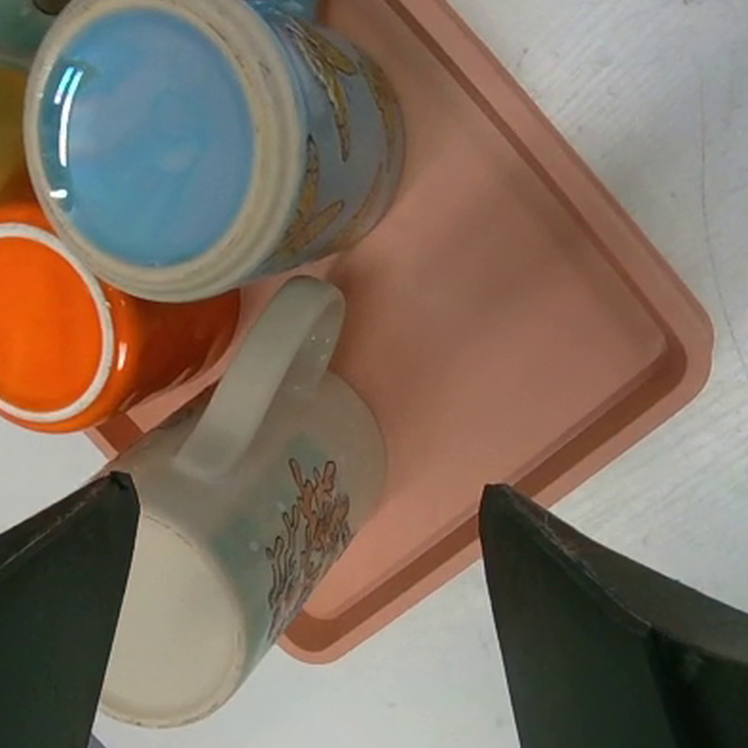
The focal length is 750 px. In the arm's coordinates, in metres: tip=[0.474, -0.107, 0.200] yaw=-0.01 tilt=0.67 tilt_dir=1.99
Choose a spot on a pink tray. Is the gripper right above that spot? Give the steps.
Pink tray: at (524, 336)
Where the gripper would land: (452, 346)
Error right in the image ~ 0.029 m
Error up in the image ~ 0.005 m
Image right, in the arm's axes = (cos(yaw), sin(yaw)) = (cos(-0.01), sin(-0.01)) = (1.000, -0.010)
Image up, in the arm's axes = (-sin(yaw), cos(yaw)) = (0.010, 1.000)
Move = error right * image right + error up * image up = 0.029 * (1.000, -0.010) + 0.005 * (0.010, 1.000) = (0.029, 0.005) m
Goal = tip + move = (0.474, -0.107) + (0.029, 0.005) = (0.503, -0.102) m
Length of the move = sqrt(0.029**2 + 0.005**2) = 0.029 m
Lined up (within 0.02 m)? 0.029 >= 0.02, so no
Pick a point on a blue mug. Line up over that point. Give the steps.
Blue mug: at (215, 139)
Where the gripper would land: (452, 346)
Error right in the image ~ -0.041 m
Error up in the image ~ 0.072 m
Image right, in the arm's axes = (cos(yaw), sin(yaw)) = (cos(-0.01), sin(-0.01)) = (1.000, -0.010)
Image up, in the arm's axes = (-sin(yaw), cos(yaw)) = (0.010, 1.000)
Move = error right * image right + error up * image up = -0.041 * (1.000, -0.010) + 0.072 * (0.010, 1.000) = (-0.040, 0.072) m
Goal = tip + move = (0.474, -0.107) + (-0.040, 0.072) = (0.434, -0.035) m
Length of the move = sqrt((-0.040)**2 + 0.072**2) = 0.082 m
Already lined up (within 0.02 m)? 0.082 >= 0.02, so no
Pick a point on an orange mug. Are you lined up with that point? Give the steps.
Orange mug: at (52, 346)
Where the gripper would land: (452, 346)
Error right in the image ~ -0.123 m
Error up in the image ~ 0.008 m
Image right, in the arm's axes = (cos(yaw), sin(yaw)) = (cos(-0.01), sin(-0.01)) = (1.000, -0.010)
Image up, in the arm's axes = (-sin(yaw), cos(yaw)) = (0.010, 1.000)
Move = error right * image right + error up * image up = -0.123 * (1.000, -0.010) + 0.008 * (0.010, 1.000) = (-0.123, 0.009) m
Goal = tip + move = (0.474, -0.107) + (-0.123, 0.009) = (0.351, -0.098) m
Length of the move = sqrt((-0.123)**2 + 0.009**2) = 0.123 m
Lined up (within 0.02 m)? 0.123 >= 0.02, so no
